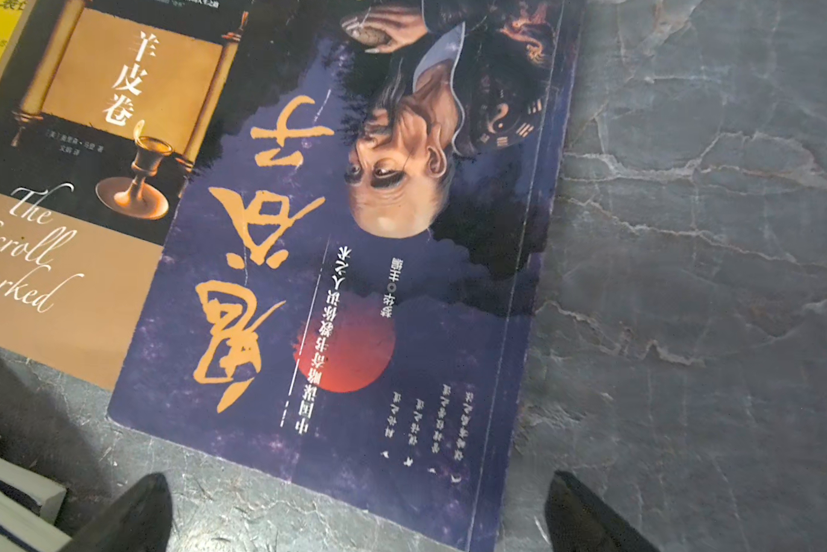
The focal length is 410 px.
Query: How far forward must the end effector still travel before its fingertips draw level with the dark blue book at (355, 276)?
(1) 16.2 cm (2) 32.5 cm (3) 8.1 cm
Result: 3
